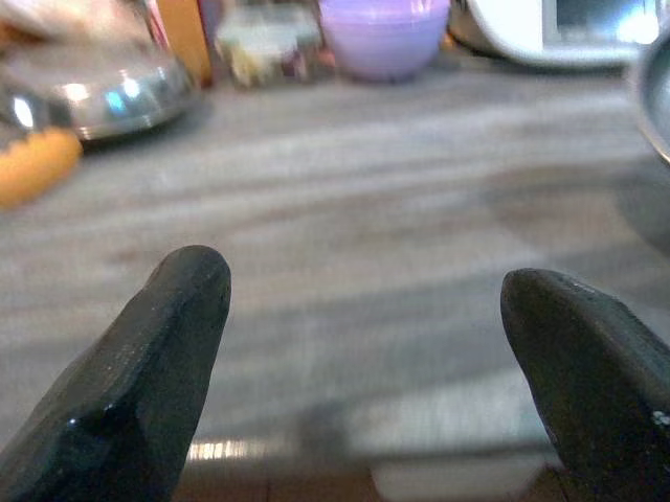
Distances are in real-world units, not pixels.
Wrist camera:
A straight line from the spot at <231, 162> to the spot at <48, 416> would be 11 inches long.
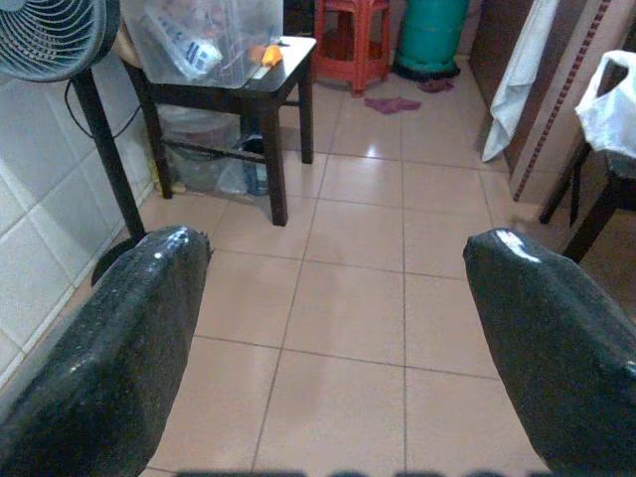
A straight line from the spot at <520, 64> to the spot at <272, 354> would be 42 inches long.
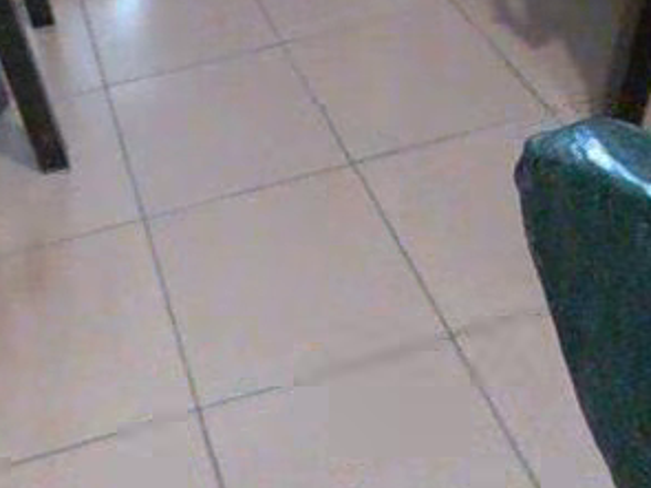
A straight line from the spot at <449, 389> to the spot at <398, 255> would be 7 inches long.
